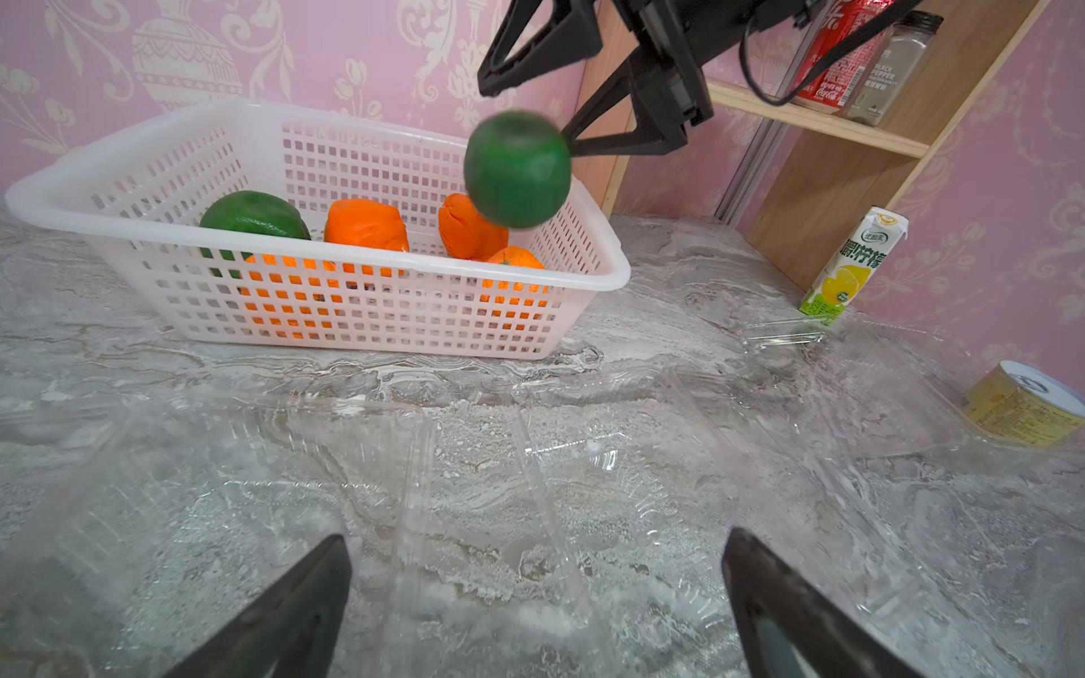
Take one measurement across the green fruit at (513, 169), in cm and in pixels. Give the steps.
Real size ≈ 6.7 cm
Edge pixels: (464, 169), (571, 169)
Size in the image = 571 − 464 = 107 px
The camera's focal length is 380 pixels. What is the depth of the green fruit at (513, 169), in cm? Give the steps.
Distance = focal length × real size / size in the image = 380 × 6.7 / 107 = 23.8 cm
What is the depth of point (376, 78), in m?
0.441
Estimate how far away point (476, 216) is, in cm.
39.0
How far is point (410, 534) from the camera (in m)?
0.213
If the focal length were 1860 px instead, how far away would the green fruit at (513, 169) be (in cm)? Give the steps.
Distance = focal length × real size / size in the image = 1860 × 6.7 / 107 = 116.5 cm
